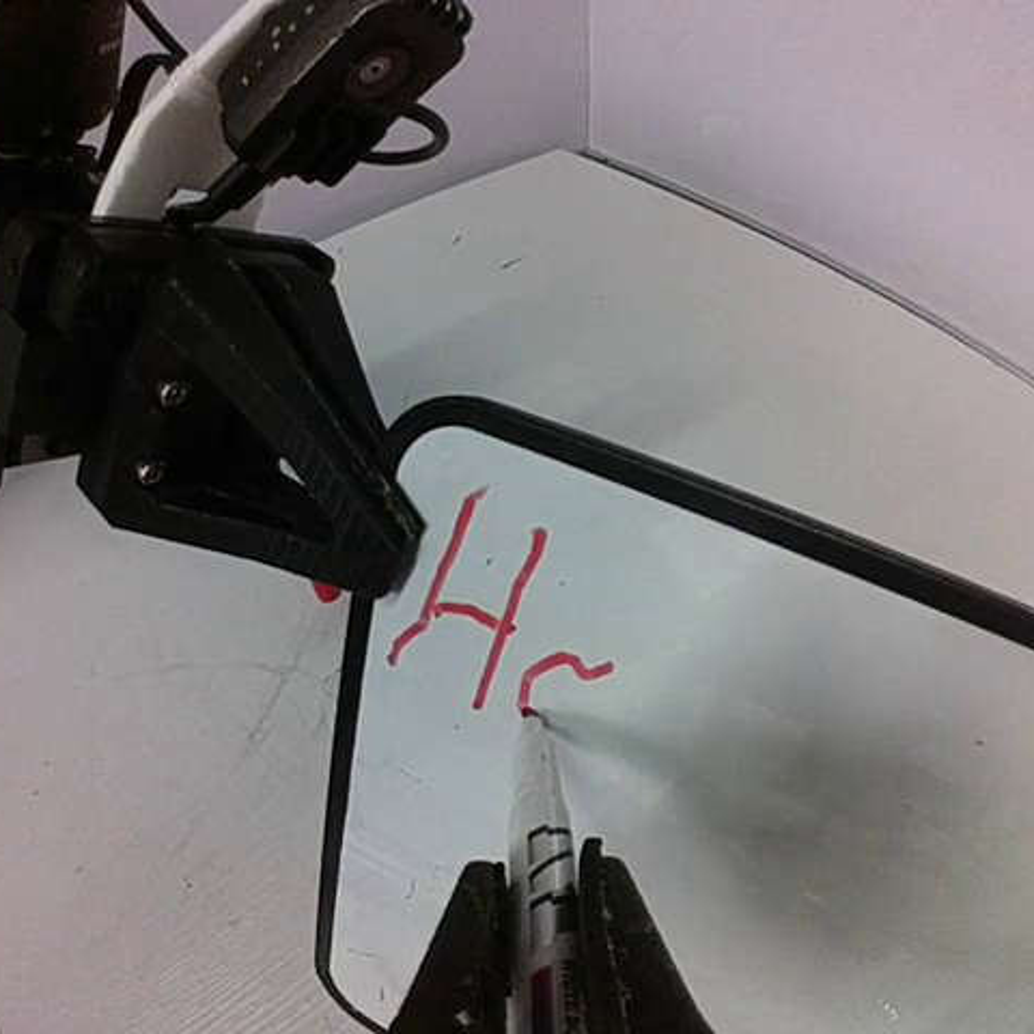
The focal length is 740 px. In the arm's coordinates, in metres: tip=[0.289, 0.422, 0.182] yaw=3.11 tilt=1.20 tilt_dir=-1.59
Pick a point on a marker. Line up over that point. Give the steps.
Marker: pixel (543, 871)
Where the gripper would land: (559, 1002)
Gap right in the picture ≈ -0.001 m
Gap up in the picture ≈ 0.000 m
Picture right, in the arm's axes = (cos(yaw), sin(yaw)) = (cos(3.11), sin(3.11)) = (-1.000, 0.032)
Picture up, in the arm's axes = (-sin(yaw), cos(yaw)) = (-0.032, -1.000)
Move = gap right · picture right + gap up · picture up = -0.001 · (-1.000, 0.032) + 0.000 · (-0.032, -1.000) = (0.001, 0.000) m
Goal = tip + move = (0.289, 0.422) + (0.001, 0.000) = (0.290, 0.422) m
Distance to move = √(0.001² + 0.000²) = 0.001 m
Lined up already (within 0.02 m)? 0.001 < 0.02, so yes
